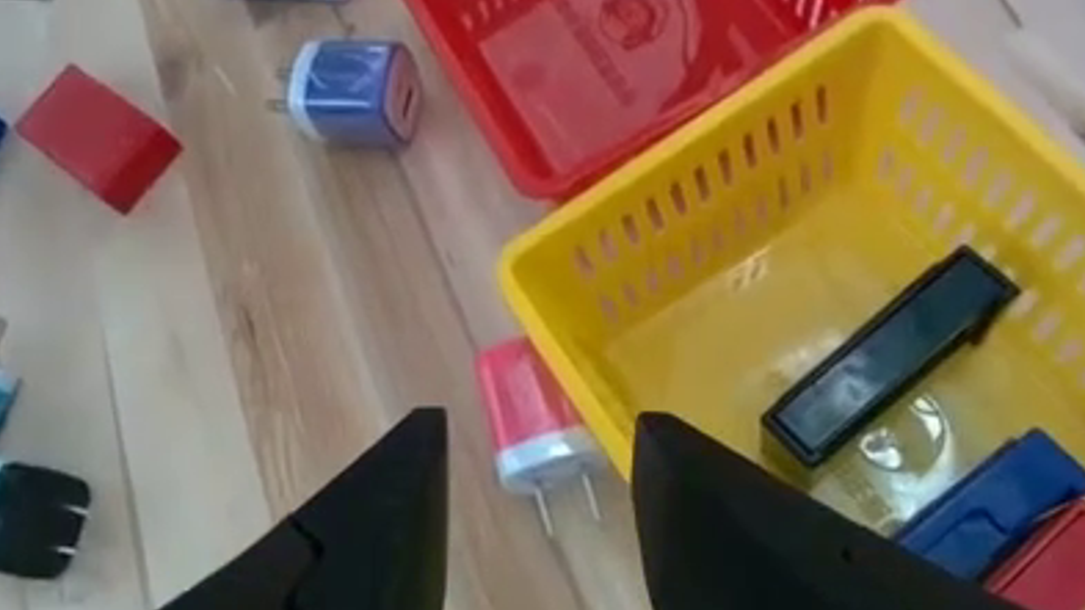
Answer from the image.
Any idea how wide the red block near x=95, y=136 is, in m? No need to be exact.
0.04 meters
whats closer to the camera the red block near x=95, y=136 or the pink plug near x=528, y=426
the pink plug
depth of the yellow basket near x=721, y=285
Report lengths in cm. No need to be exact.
25 centimeters
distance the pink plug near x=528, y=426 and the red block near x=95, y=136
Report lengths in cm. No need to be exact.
21 centimeters
